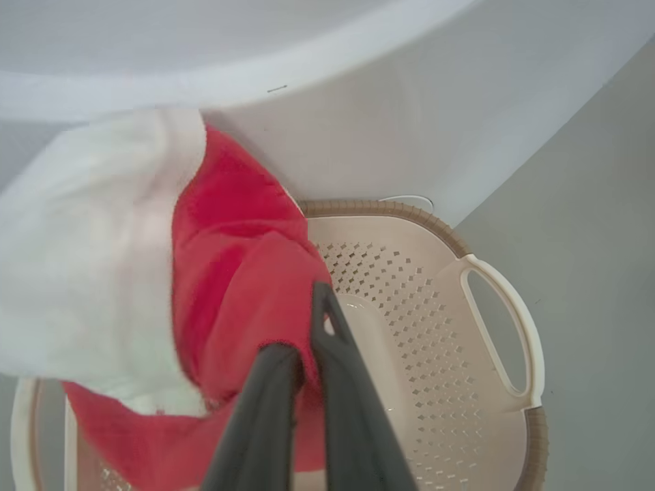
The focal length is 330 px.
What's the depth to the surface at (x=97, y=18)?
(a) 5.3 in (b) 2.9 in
a
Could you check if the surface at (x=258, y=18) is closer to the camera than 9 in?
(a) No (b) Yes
b
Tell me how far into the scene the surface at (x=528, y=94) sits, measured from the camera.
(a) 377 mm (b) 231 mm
b
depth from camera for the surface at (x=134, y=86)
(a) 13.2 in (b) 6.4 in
b
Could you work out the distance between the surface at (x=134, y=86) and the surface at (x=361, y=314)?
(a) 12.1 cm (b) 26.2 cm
b
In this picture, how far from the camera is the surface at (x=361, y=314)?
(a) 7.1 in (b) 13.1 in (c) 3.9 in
b
